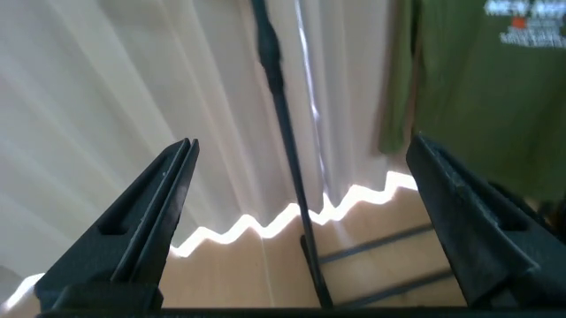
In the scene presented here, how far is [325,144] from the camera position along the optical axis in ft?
2.830

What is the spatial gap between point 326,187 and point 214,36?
61.9 centimetres

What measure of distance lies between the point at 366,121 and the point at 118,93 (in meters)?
0.665

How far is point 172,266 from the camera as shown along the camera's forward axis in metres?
1.079

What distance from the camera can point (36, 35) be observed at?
21.79 inches

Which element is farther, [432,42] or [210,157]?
[210,157]

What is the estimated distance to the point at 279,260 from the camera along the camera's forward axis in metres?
0.998

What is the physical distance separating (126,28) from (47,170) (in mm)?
478

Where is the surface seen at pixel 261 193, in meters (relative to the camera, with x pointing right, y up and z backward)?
(-0.066, -0.116, -0.963)

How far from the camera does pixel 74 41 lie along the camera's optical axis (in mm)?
573

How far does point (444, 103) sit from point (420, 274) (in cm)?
52.7

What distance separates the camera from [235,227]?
3.644 feet

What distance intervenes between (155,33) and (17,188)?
617 mm

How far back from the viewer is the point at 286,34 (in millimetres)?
622

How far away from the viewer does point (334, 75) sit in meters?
0.730

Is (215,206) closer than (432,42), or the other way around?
(432,42)

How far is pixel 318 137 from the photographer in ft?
2.761

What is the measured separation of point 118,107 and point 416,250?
0.975 metres

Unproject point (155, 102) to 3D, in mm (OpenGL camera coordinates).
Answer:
(-304, 135, -689)

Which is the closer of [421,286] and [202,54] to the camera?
[202,54]

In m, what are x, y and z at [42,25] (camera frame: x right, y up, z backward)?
(-0.460, 0.257, -0.545)
